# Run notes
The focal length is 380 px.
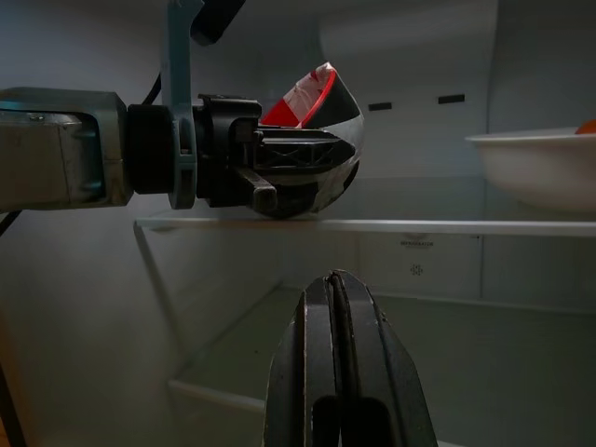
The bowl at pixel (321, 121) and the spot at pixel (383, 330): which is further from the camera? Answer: The bowl at pixel (321, 121)
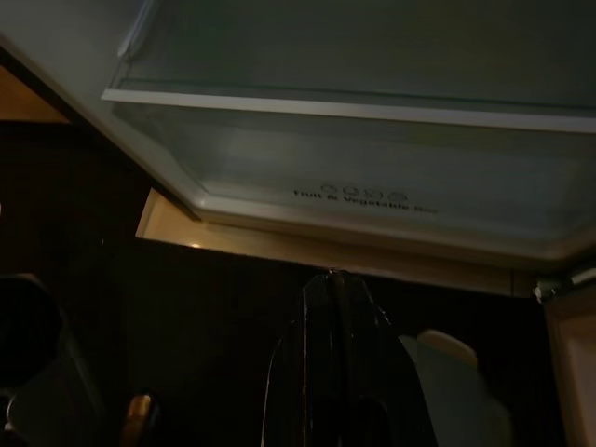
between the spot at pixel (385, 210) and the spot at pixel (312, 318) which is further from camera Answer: The spot at pixel (385, 210)
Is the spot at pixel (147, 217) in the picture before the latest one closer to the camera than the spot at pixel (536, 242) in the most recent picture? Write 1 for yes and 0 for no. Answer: 1
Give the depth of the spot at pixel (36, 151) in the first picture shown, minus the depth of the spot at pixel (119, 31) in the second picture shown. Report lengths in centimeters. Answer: -18.7 cm
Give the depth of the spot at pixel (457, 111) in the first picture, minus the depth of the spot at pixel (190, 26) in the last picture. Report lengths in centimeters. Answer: 13.7 cm
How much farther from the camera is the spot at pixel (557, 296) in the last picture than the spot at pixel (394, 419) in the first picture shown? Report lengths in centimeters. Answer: 41.3 cm
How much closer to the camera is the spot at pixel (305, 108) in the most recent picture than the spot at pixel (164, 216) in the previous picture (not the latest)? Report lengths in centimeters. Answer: 5.8 cm
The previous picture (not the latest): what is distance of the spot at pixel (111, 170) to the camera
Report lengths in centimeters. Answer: 18.1 cm
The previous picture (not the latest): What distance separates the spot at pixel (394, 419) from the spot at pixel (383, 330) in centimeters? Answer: 2.0 cm
